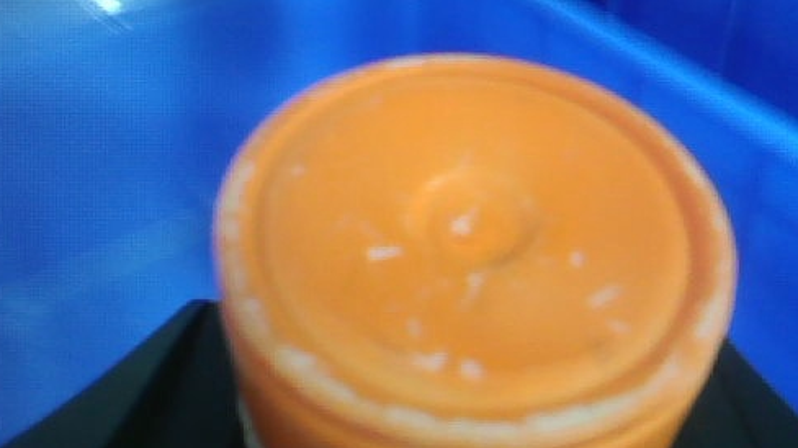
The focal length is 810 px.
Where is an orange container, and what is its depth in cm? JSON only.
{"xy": [478, 260], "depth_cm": 7.8}
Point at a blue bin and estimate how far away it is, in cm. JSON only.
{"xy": [123, 25], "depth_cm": 41.3}
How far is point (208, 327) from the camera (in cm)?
9.9
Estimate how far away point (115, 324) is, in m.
0.415
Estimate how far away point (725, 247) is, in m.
0.080
